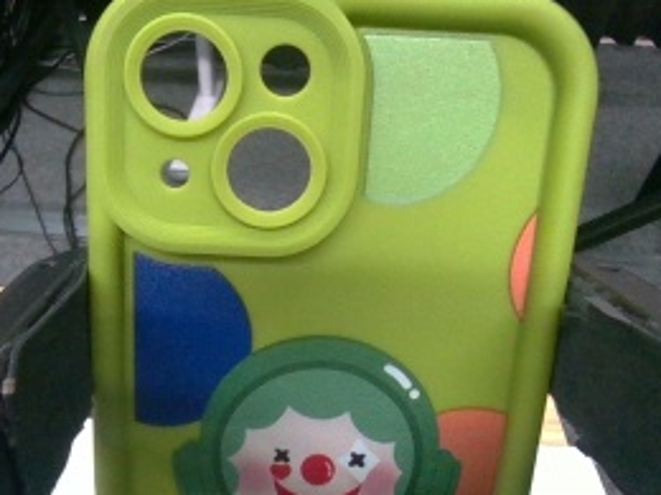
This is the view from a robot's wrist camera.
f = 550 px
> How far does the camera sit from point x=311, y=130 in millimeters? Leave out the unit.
76
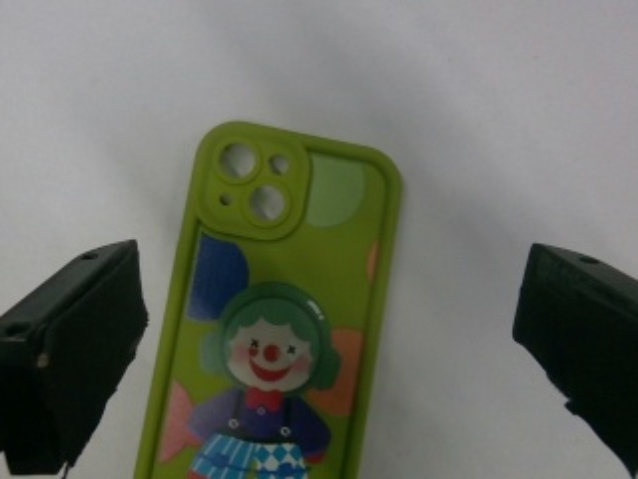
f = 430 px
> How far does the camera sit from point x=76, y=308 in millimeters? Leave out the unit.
58
